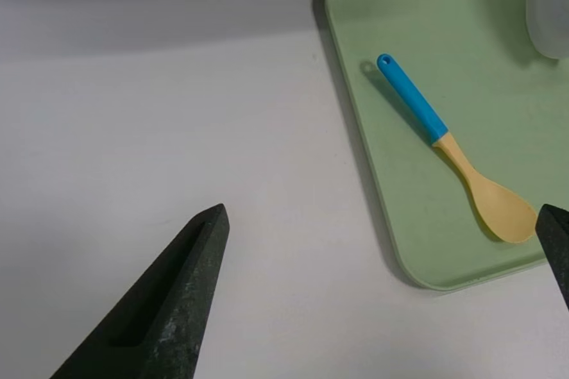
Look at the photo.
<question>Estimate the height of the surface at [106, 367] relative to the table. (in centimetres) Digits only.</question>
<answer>21.1</answer>
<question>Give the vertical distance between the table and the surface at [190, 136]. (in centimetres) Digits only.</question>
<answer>0.0</answer>
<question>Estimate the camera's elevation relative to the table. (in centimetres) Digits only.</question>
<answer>29.0</answer>
